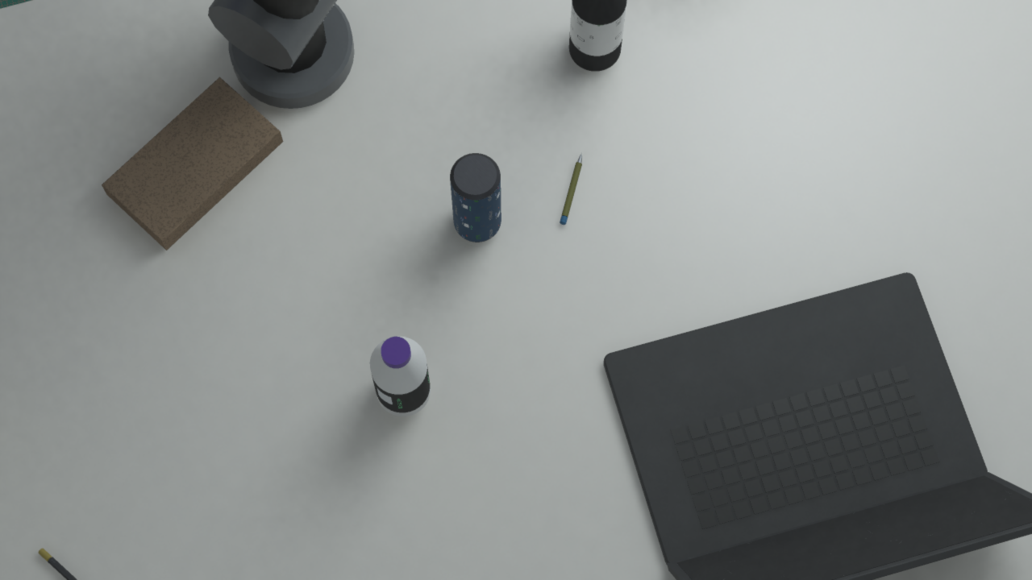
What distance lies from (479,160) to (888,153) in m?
0.482

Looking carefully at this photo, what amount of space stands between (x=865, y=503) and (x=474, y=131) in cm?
59.7

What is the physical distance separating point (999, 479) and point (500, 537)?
0.521m

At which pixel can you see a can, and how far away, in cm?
(476, 196), 196.3 cm

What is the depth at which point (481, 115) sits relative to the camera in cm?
213.8

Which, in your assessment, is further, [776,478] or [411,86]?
[411,86]

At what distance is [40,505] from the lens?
199.0cm

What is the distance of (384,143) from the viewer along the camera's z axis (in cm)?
212.6

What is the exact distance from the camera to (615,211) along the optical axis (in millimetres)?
2100

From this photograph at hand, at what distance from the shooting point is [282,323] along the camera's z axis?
2056 mm

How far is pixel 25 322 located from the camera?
2.056 meters

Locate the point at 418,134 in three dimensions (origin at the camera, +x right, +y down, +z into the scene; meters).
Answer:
(-0.110, -0.175, 2.130)

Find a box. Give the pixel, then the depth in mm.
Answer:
(193, 163), 2085 mm

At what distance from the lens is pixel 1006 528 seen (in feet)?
5.848

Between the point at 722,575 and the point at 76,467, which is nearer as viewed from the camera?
the point at 722,575

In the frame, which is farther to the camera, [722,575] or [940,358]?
[940,358]

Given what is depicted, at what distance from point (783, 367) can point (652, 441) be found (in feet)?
0.539

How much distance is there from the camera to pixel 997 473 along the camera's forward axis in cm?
200.3

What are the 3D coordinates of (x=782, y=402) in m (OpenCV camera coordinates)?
(0.284, 0.120, 2.015)
